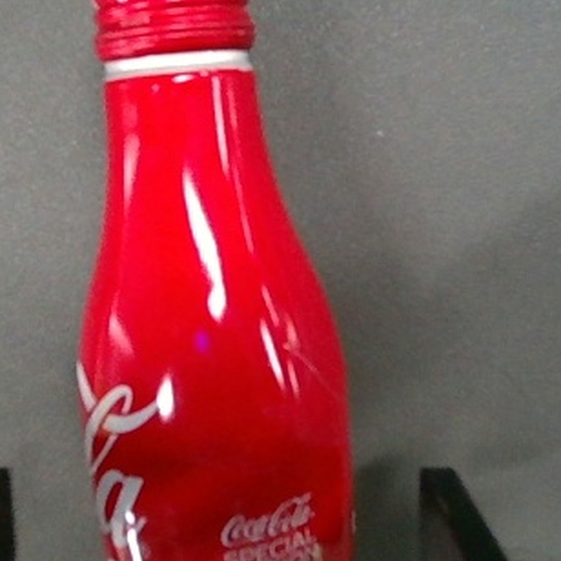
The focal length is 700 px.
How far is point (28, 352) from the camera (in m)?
0.17
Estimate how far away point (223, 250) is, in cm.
11.6
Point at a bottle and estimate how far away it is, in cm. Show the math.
Pixel: (210, 354)
Edge pixels: (84, 322), (326, 306)
Size in the image = sqrt((326 - 84)**2 + (322 - 306)**2) = 243 px
Physical size ~ 4.3 cm
Distance = focal length * physical size / size in the image = 700 * 4.3 / 243 = 12.4 cm
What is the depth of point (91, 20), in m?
0.15
